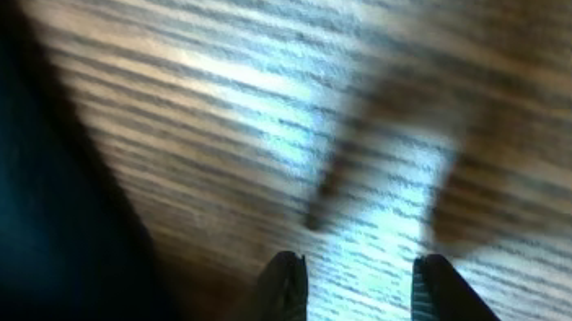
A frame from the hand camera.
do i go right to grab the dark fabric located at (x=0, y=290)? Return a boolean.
false
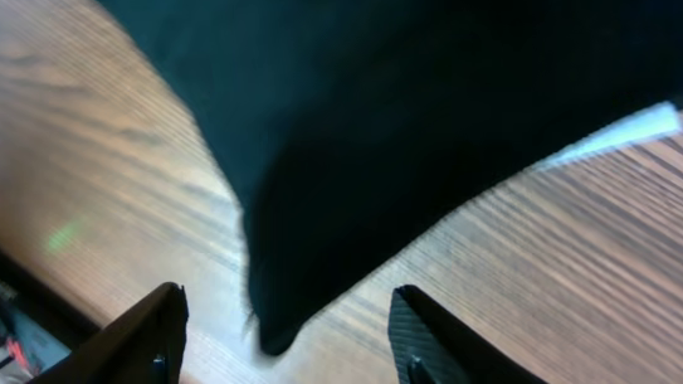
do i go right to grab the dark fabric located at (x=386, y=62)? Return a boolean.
true
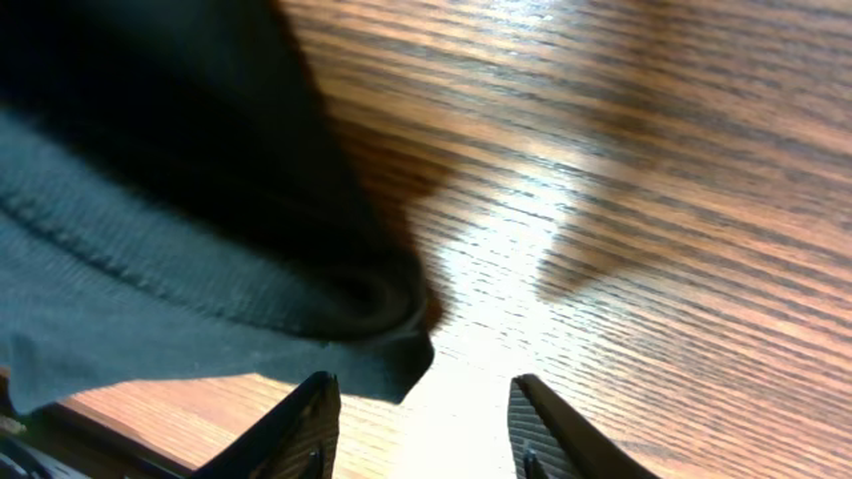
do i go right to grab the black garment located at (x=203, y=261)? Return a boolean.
false
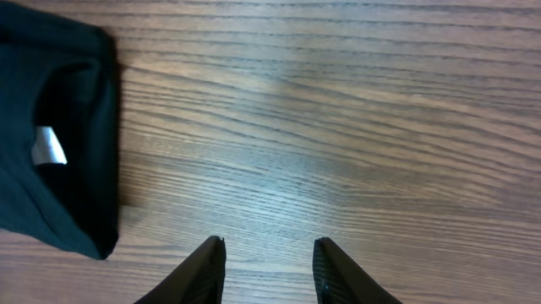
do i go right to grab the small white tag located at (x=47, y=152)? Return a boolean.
false
